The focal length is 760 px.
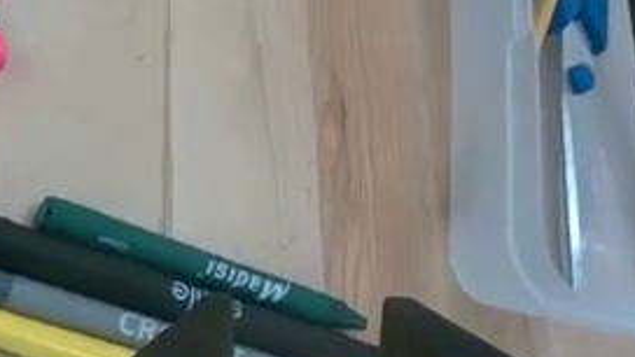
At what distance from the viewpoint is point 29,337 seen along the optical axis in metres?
0.143

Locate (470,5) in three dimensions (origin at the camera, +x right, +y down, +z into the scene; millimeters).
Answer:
(45, -52, 237)

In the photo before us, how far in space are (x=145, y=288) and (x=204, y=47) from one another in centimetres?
6.7

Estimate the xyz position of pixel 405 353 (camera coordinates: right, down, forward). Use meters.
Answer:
(0.010, 0.021, 0.094)

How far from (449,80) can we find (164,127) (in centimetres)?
10.4

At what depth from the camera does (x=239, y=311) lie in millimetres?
173

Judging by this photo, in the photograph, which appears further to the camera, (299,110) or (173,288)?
(299,110)

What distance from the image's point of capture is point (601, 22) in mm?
280

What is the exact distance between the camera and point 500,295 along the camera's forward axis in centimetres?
20.7

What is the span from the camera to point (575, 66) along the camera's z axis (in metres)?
0.268

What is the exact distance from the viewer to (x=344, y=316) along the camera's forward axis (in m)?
0.192

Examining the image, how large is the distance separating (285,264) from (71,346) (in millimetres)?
63

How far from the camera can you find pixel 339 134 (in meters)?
0.215

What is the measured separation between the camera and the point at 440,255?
0.226 meters

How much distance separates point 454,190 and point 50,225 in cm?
12.1

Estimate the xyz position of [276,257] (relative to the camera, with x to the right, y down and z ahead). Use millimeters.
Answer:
(-11, 20, 192)

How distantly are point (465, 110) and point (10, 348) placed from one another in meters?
0.144

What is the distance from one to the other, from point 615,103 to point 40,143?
210 mm

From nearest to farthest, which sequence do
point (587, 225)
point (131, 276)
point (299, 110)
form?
point (131, 276) → point (299, 110) → point (587, 225)

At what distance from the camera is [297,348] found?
0.180m

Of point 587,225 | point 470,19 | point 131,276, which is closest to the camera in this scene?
point 131,276

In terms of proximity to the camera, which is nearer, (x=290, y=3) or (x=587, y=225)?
(x=290, y=3)

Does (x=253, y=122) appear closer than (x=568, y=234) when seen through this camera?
Yes
